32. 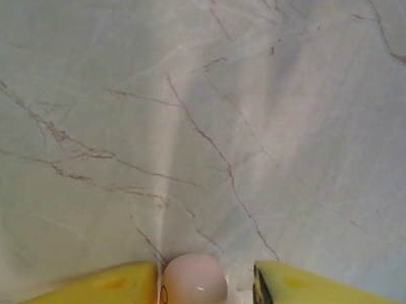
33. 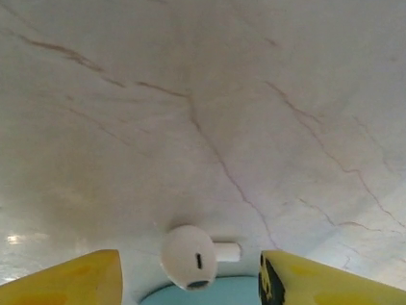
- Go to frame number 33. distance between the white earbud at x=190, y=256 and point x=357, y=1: 6.4cm.
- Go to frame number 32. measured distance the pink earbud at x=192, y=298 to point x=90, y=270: 2.2cm.
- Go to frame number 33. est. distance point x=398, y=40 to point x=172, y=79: 4.3cm.
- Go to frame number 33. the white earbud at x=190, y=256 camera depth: 9.1cm.
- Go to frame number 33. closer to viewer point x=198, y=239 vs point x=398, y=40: Point x=398, y=40.
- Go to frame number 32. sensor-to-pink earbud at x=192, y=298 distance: 8.5cm.
